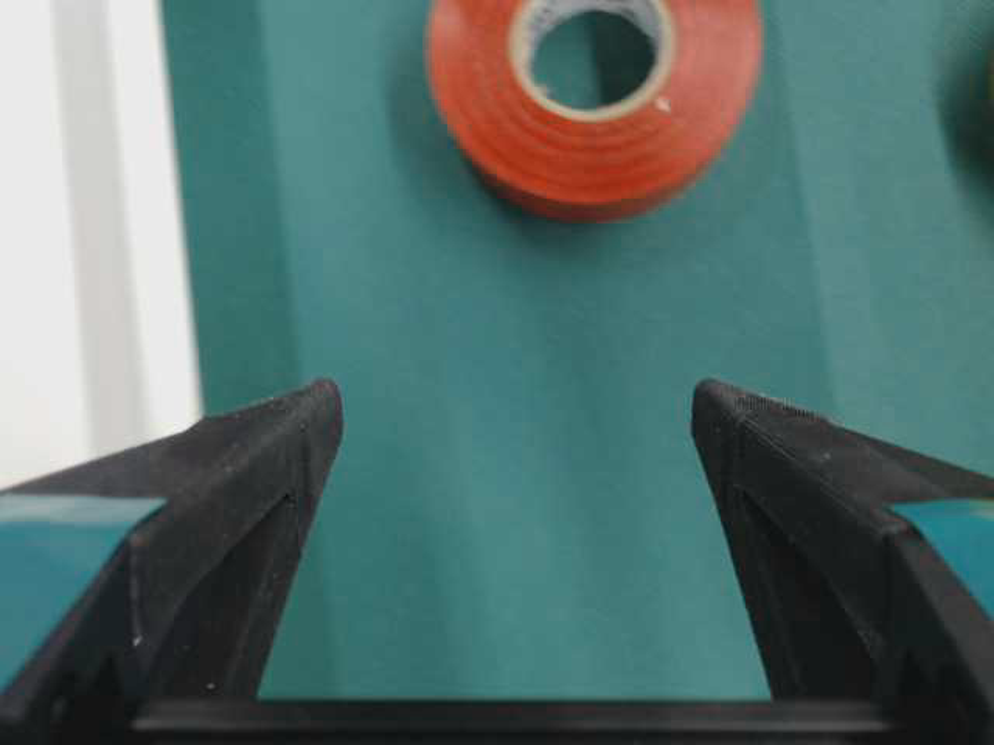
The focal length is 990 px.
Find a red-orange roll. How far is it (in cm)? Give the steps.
Pixel: (601, 163)
Endpoints: (440, 110), (744, 110)
Span in the image = 744 - 440 = 304 px
Actual span: about 6.7 cm
Distance = focal length * actual span / span in the image = 990 * 6.7 / 304 = 21.8 cm
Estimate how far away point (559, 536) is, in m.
0.229
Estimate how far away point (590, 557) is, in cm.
22.8
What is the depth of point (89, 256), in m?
0.243
